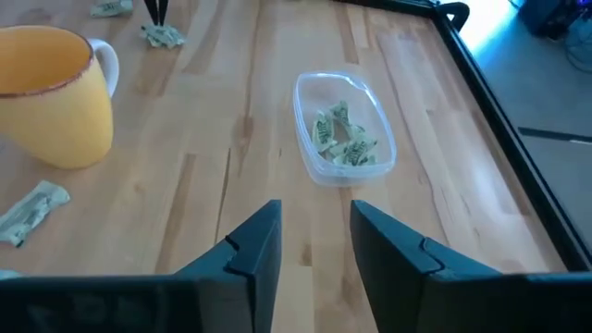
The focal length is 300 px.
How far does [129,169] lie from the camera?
29.2 centimetres

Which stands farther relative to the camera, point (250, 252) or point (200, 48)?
point (200, 48)

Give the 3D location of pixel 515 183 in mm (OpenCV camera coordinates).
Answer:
(276, 23, 371)

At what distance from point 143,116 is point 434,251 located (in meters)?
0.34

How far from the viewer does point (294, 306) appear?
24.4cm

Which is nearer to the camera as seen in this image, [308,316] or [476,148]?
[308,316]

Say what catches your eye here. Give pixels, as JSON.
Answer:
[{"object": "small clear plastic tub", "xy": [344, 129]}]

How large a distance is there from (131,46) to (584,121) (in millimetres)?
2747

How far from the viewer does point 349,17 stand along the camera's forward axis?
558mm

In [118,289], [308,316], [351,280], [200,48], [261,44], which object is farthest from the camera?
[261,44]

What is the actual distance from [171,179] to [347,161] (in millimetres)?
184

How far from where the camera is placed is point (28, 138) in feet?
0.74

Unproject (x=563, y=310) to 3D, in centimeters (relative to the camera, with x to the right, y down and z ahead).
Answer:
(3.2, 1.7, 3.6)

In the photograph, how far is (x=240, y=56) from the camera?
430mm

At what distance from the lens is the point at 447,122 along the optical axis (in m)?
0.42

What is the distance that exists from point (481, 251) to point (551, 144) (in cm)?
207.9

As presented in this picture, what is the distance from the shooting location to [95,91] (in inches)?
9.45

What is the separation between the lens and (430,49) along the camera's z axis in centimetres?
53.8
